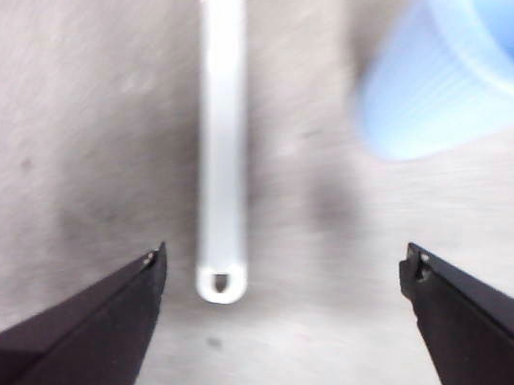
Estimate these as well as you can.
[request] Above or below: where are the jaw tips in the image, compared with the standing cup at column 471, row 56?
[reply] In the image, the jaw tips are below the standing cup at column 471, row 56.
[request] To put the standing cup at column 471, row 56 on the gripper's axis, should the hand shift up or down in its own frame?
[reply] The gripper should go up.
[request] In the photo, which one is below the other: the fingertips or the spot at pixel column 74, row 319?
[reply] The spot at pixel column 74, row 319 appears below the fingertips in the photo.
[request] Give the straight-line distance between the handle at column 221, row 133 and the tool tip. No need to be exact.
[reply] 5 inches away.
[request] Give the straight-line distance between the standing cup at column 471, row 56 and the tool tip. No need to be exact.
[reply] 4 inches away.
